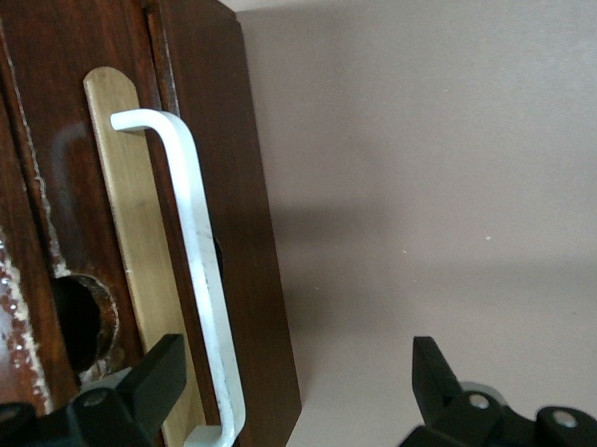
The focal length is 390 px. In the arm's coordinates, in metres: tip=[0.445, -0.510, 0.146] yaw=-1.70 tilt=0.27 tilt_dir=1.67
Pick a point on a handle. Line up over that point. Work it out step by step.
Handle: at (195, 237)
Going straight down, the gripper lands at: (360, 260)
Offset right in the picture ≈ -0.043 m
Offset up in the picture ≈ 0.052 m
Picture right, in the arm's axes = (cos(yaw), sin(yaw)) = (cos(-1.70), sin(-1.70)) = (-0.129, -0.992)
Picture up, in the arm's axes = (-sin(yaw), cos(yaw)) = (0.992, -0.129)
Move = offset right × picture right + offset up × picture up = -0.043 × (-0.129, -0.992) + 0.052 × (0.992, -0.129) = (0.057, 0.036) m
New position = tip + move = (0.445, -0.510) + (0.057, 0.036) = (0.502, -0.474) m
Distance to move = √(0.057² + 0.036²) = 0.067 m
Lined up before moving (within 0.02 m)? 0.067 ≥ 0.02, so no
